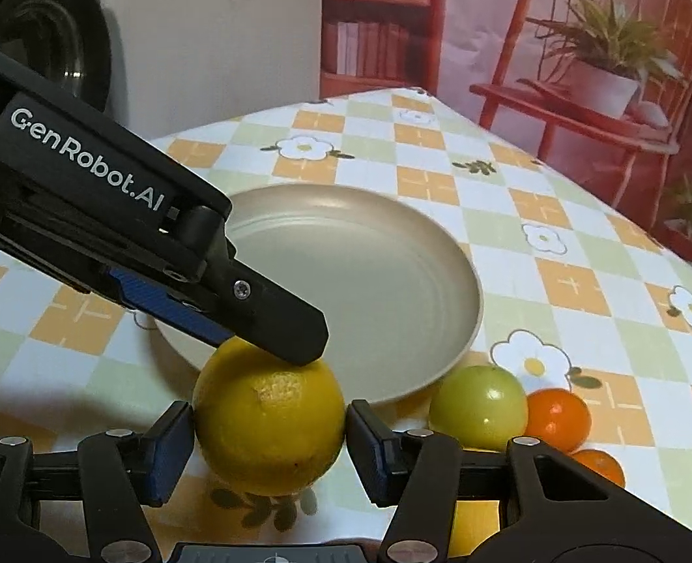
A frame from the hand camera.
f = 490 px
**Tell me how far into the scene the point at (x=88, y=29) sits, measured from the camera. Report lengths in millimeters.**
~953 mm

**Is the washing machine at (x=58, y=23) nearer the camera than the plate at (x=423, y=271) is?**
no

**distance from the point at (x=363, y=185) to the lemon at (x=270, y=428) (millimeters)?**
~319 mm

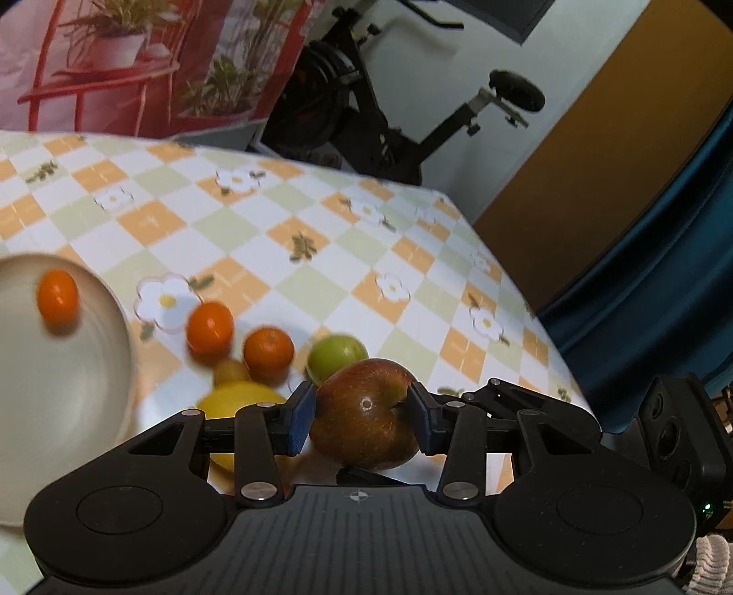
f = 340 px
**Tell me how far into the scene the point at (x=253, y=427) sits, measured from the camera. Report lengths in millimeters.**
~88 mm

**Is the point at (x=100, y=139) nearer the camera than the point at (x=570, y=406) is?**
no

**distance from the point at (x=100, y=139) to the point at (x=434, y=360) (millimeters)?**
~501 mm

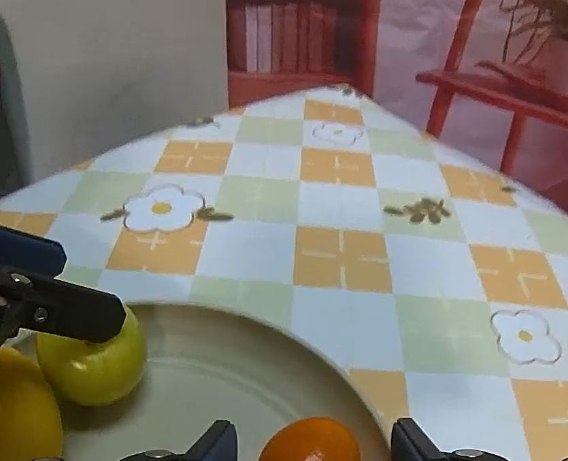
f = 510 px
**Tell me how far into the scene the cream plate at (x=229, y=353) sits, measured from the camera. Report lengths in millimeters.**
~215 mm

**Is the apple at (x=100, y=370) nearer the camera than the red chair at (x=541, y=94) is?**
yes

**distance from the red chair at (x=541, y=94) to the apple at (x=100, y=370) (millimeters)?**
~725 mm

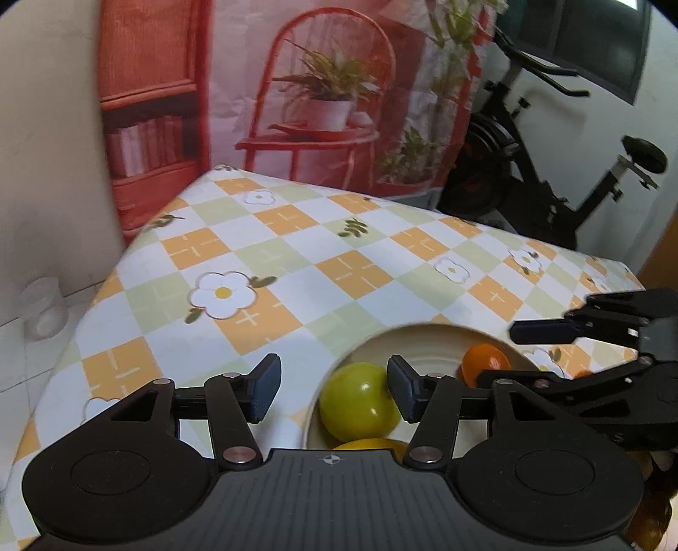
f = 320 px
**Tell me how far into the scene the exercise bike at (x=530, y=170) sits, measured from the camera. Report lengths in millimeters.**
~1055 mm

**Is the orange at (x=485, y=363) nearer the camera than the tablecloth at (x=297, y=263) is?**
yes

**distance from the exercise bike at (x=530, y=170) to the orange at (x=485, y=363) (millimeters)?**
~1229 mm

